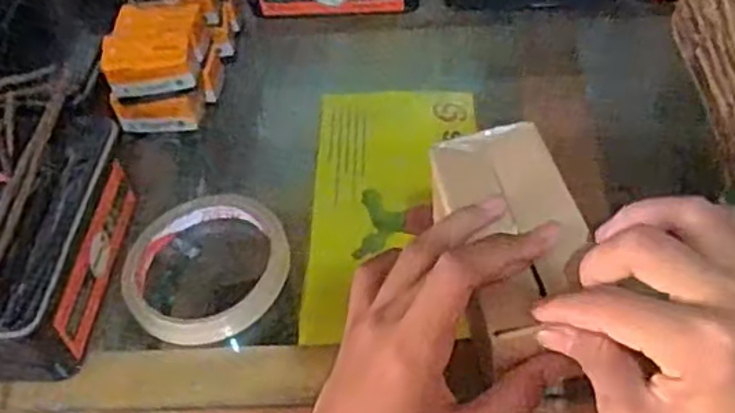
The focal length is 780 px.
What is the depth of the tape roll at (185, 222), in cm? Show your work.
Edges: (122, 270), (290, 270)
True size ≈ 9.7 cm
Size in pixels = 290 - 122 = 168 px
Distance = focal length * true size / size in pixels = 780 * 9.7 / 168 = 45.0 cm
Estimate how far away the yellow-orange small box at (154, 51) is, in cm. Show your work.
Edges: (101, 50), (206, 50)
True size ≈ 6.7 cm
Size in pixels = 206 - 101 = 105 px
Distance = focal length * true size / size in pixels = 780 * 6.7 / 105 = 49.8 cm
